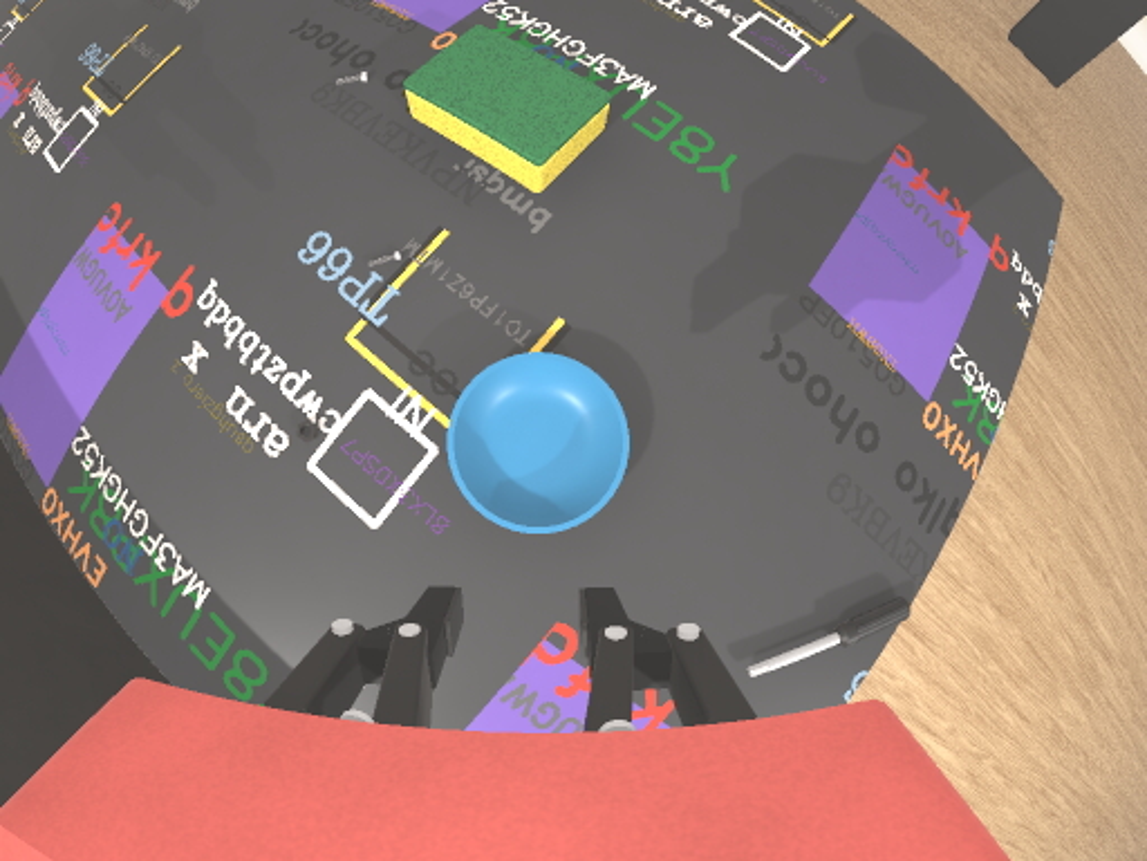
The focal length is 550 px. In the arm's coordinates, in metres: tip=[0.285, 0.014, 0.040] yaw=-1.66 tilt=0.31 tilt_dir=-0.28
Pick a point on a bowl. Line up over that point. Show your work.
Bowl: pixel (538, 442)
Where the gripper would land: (522, 554)
Gap right in the picture ≈ 0.007 m
Gap up in the picture ≈ 0.053 m
Picture right, in the arm's axes = (cos(yaw), sin(yaw)) = (cos(-1.66), sin(-1.66)) = (-0.089, -0.996)
Picture up, in the arm's axes = (-sin(yaw), cos(yaw)) = (0.996, -0.089)
Move = gap right × picture right + gap up × picture up = 0.007 × (-0.089, -0.996) + 0.053 × (0.996, -0.089) = (0.052, -0.012) m
Goal = tip + move = (0.285, 0.014) + (0.052, -0.012) = (0.337, 0.002) m
Distance to move = √(0.052² + (-0.012)²) = 0.053 m
Already lined up (within 0.02 m)? 0.053 ≥ 0.02, so no
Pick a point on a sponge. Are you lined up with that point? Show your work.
Sponge: pixel (509, 106)
Where the gripper would land: (522, 554)
Gap right in the picture ≈ -0.011 m
Gap up in the picture ≈ 0.227 m
Picture right, in the arm's axes = (cos(yaw), sin(yaw)) = (cos(-1.66), sin(-1.66)) = (-0.089, -0.996)
Picture up, in the arm's axes = (-sin(yaw), cos(yaw)) = (0.996, -0.089)
Move = gap right × picture right + gap up × picture up = -0.011 × (-0.089, -0.996) + 0.227 × (0.996, -0.089) = (0.227, -0.009) m
Goal = tip + move = (0.285, 0.014) + (0.227, -0.009) = (0.512, 0.005) m
Distance to move = √(0.227² + (-0.009)²) = 0.227 m
Lined up (within 0.02 m)? 0.227 ≥ 0.02, so no
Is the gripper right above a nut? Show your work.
Nut: pixel (303, 427)
Where the gripper would land: (522, 554)
Gap right in the picture ≈ -0.112 m
Gap up in the picture ≈ 0.060 m
Picture right, in the arm's axes = (cos(yaw), sin(yaw)) = (cos(-1.66), sin(-1.66)) = (-0.089, -0.996)
Picture up, in the arm's axes = (-sin(yaw), cos(yaw)) = (0.996, -0.089)
Move = gap right × picture right + gap up × picture up = -0.112 × (-0.089, -0.996) + 0.060 × (0.996, -0.089) = (0.070, 0.106) m
Goal = tip + move = (0.285, 0.014) + (0.070, 0.106) = (0.355, 0.120) m
Distance to move = √(0.070² + 0.106²) = 0.127 m
Lined up (within 0.02 m)? 0.127 ≥ 0.02, so no
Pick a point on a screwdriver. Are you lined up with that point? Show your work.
Screwdriver: pixel (843, 633)
Where the gripper would land: (522, 554)
Gap right in the picture ≈ 0.166 m
Gap up in the picture ≈ -0.049 m
Picture right, in the arm's axes = (cos(yaw), sin(yaw)) = (cos(-1.66), sin(-1.66)) = (-0.089, -0.996)
Picture up, in the arm's axes = (-sin(yaw), cos(yaw)) = (0.996, -0.089)
Move = gap right × picture right + gap up × picture up = 0.166 × (-0.089, -0.996) + (-0.049) × (0.996, -0.089) = (-0.064, -0.161) m
Goal = tip + move = (0.285, 0.014) + (-0.064, -0.161) = (0.221, -0.147) m
Distance to move = √((-0.064)² + (-0.161)²) = 0.173 m
Lined up (within 0.02 m)? 0.173 ≥ 0.02, so no
